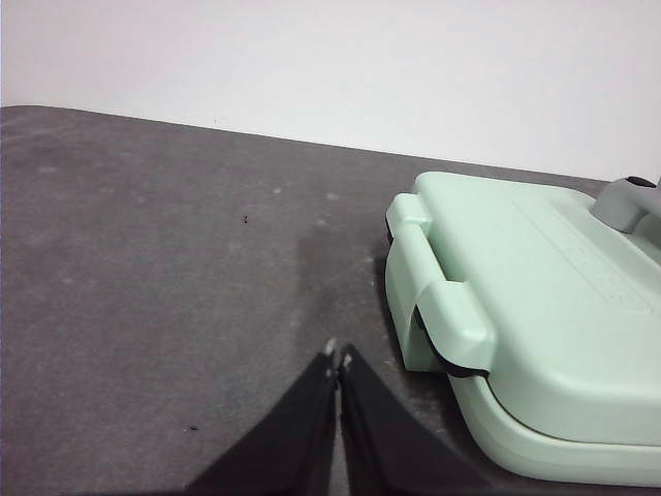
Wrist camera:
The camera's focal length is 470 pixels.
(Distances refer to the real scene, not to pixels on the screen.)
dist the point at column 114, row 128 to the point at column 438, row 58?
I'd say 449mm.

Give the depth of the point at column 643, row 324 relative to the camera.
That's 240mm.

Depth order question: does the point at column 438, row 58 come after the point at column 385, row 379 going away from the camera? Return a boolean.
True

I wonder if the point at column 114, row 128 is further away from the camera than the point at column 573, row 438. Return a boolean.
True

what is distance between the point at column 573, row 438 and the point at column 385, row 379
Straight line: 113mm.

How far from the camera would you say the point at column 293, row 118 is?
It's 683mm away.

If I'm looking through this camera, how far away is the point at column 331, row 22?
The point at column 331, row 22 sits about 624mm away.

